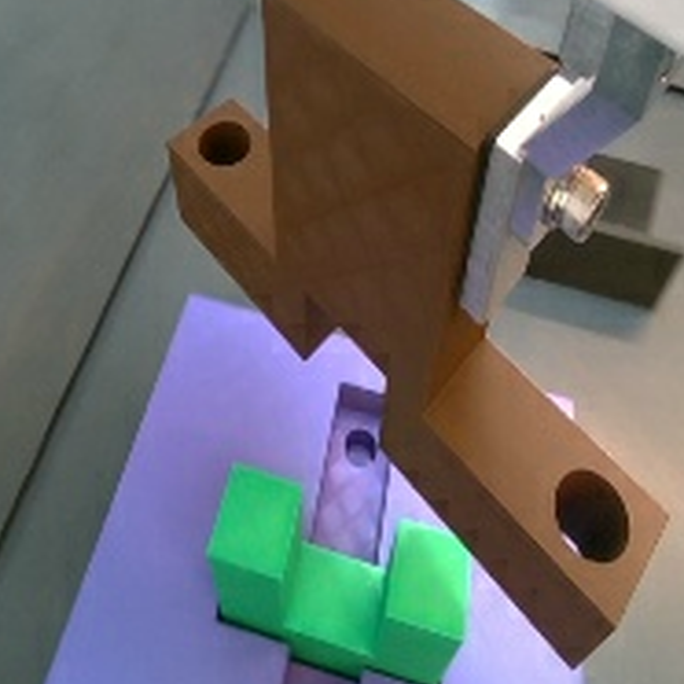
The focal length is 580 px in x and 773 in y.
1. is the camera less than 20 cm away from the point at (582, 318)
No.
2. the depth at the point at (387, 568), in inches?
Around 9.5 in.
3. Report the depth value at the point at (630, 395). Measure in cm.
Around 39.7 cm.
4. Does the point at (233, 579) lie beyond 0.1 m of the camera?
Yes.
